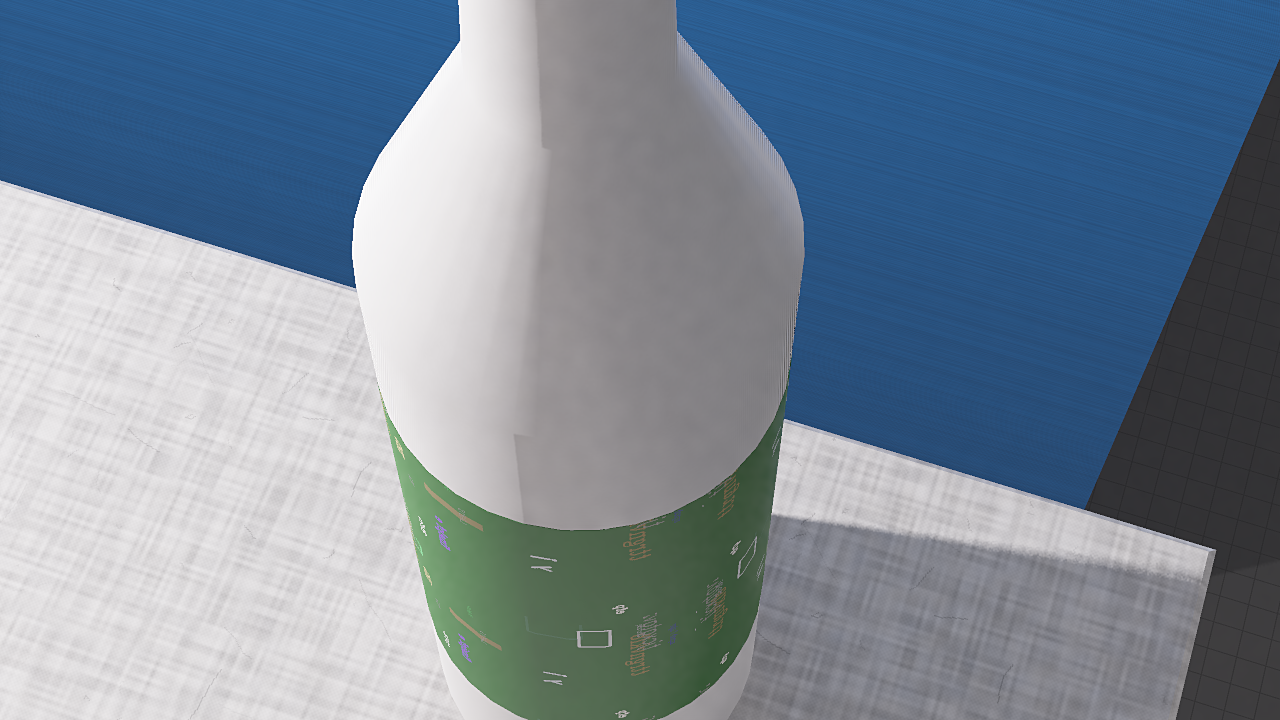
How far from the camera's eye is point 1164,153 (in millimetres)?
1001

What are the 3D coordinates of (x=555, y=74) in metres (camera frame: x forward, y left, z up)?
(0.307, 0.012, 0.039)

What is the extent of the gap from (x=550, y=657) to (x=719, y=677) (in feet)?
0.188

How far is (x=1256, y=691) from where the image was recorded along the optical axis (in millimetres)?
1452

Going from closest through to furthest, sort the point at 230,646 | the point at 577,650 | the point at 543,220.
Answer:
the point at 543,220 < the point at 577,650 < the point at 230,646

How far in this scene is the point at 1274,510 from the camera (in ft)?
4.959

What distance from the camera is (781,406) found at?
40.4 cm

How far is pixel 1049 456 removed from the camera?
1282 millimetres

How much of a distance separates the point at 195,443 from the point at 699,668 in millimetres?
160

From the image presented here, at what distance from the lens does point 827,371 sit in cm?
128.3

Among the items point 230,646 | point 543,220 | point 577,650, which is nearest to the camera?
point 543,220

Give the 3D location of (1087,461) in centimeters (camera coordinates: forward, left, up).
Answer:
(127.2, -25.5, -5.8)

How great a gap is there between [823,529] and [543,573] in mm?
157

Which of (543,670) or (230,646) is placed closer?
(543,670)

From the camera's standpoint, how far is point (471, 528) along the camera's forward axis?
0.403 metres

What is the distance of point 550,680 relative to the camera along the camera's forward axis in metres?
0.460

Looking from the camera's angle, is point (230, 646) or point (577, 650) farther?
point (230, 646)

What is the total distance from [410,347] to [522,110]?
58mm

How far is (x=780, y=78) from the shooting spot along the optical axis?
1050 mm

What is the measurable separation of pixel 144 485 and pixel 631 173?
26.7 cm

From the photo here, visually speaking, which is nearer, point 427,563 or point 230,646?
point 427,563

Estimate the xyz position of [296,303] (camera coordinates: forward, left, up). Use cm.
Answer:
(58.3, 9.0, 1.5)

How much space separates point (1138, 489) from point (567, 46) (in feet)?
4.174
